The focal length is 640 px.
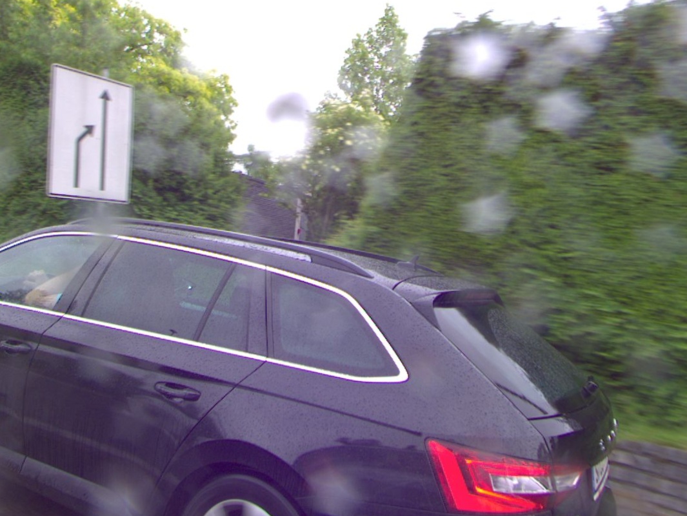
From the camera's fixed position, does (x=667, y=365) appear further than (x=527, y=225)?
No

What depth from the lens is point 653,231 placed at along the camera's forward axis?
17.6 feet

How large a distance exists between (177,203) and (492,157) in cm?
677

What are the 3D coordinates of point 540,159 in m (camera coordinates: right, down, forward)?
(1.80, -0.88, 5.93)

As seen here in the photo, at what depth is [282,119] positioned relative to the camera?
1512 cm

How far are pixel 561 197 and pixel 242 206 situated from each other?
7.83m

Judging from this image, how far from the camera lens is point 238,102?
2115 cm

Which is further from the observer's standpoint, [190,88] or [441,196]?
[190,88]

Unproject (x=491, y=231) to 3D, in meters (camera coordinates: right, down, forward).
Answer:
(1.35, -0.24, 5.92)

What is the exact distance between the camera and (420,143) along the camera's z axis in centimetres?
648

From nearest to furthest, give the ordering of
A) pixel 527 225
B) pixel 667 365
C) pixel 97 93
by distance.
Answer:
1. pixel 667 365
2. pixel 527 225
3. pixel 97 93

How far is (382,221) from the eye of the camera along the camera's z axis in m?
6.58

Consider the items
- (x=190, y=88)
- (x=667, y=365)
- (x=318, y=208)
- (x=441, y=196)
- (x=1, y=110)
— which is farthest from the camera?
(x=190, y=88)

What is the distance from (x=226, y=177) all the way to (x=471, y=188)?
7.18 m

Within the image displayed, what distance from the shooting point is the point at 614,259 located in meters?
5.48

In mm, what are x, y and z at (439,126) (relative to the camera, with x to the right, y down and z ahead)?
(957, -1277, 6409)

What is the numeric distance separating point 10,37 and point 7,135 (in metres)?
2.04

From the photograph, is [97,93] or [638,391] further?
[97,93]

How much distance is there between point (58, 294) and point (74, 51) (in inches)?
354

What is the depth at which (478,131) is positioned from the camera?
624 cm

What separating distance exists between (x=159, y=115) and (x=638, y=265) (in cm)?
819

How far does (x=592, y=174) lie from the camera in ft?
18.8

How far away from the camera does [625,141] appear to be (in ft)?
19.1
